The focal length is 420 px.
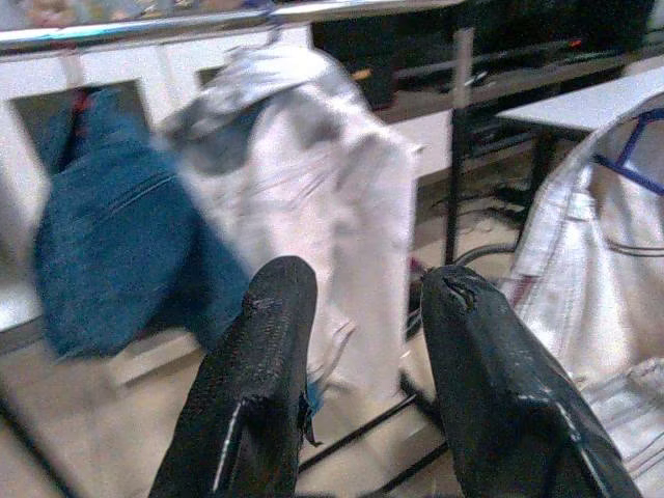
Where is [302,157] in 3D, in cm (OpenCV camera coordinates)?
(-3.5, -10.0, 46.2)

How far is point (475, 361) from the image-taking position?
0.219 feet

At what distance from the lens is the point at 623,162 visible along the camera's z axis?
35.3 centimetres

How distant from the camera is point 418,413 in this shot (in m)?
0.956

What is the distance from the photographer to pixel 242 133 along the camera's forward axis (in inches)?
18.32

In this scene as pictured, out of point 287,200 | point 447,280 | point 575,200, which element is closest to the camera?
point 447,280

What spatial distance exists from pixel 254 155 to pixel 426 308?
1.308ft

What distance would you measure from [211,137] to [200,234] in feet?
0.551

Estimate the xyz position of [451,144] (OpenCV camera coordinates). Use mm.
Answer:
(194, -171, 696)

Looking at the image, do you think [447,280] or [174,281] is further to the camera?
[174,281]

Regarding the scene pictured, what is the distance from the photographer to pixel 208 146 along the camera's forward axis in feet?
1.601

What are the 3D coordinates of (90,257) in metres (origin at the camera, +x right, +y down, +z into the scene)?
(-0.198, 0.008, 0.343)

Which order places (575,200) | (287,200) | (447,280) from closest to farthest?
1. (447,280)
2. (575,200)
3. (287,200)

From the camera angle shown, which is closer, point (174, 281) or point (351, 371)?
point (174, 281)

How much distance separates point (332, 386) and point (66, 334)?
32.5 centimetres

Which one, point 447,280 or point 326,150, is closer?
point 447,280

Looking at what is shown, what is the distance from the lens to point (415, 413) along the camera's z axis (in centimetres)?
95.7

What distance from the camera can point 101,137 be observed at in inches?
13.12

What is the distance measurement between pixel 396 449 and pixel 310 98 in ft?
2.467

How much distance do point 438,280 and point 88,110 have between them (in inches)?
14.34

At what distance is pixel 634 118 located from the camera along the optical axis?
0.347 metres

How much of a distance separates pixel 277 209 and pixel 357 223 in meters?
0.096

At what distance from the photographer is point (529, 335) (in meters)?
0.067
